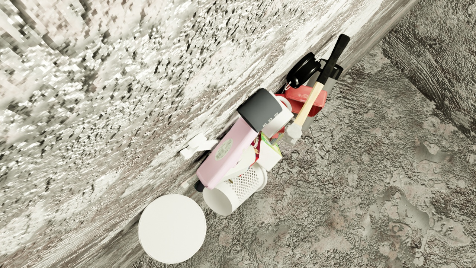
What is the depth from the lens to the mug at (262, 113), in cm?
79.5
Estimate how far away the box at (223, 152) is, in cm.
89.6
